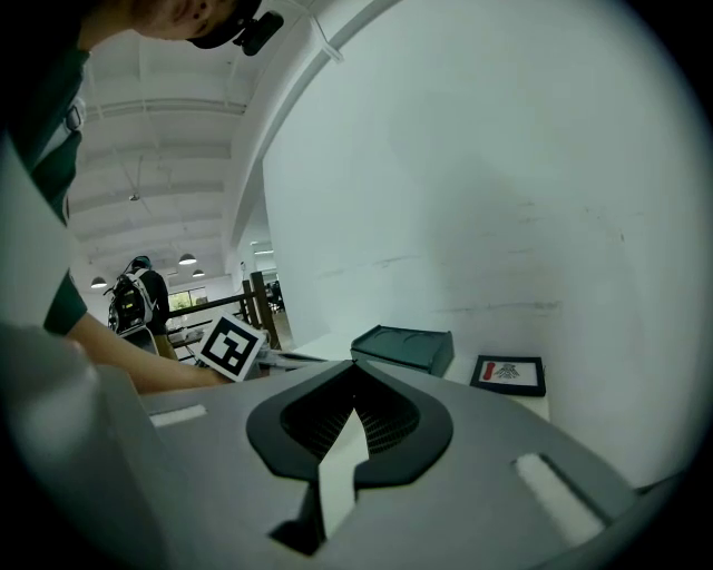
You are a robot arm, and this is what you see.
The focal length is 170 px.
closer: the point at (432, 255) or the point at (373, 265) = The point at (432, 255)
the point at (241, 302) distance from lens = 74.9 in
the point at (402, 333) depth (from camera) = 18.7 in
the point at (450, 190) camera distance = 13.1 in
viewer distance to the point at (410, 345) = 15.7 in
